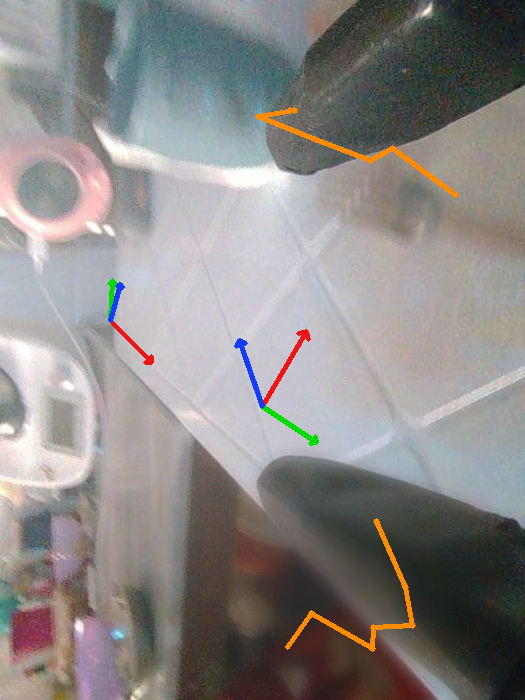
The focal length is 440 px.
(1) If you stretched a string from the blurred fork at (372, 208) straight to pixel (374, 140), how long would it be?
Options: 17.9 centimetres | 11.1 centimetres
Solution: 11.1 centimetres
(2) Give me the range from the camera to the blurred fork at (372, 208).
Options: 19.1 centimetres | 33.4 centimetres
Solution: 19.1 centimetres
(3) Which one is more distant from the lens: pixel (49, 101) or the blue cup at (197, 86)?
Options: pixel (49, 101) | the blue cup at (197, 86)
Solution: pixel (49, 101)
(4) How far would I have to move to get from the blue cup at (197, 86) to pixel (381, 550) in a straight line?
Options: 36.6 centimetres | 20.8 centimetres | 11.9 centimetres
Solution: 20.8 centimetres
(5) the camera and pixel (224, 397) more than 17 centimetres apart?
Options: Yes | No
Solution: Yes
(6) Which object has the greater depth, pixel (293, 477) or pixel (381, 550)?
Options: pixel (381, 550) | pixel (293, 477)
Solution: pixel (293, 477)
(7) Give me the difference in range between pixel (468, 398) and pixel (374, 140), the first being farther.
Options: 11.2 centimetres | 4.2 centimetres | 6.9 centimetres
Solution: 6.9 centimetres
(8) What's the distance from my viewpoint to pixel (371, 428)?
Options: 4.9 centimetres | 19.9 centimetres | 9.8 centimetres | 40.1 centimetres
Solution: 19.9 centimetres
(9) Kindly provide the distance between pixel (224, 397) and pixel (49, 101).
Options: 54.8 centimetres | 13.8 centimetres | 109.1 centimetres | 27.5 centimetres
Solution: 54.8 centimetres
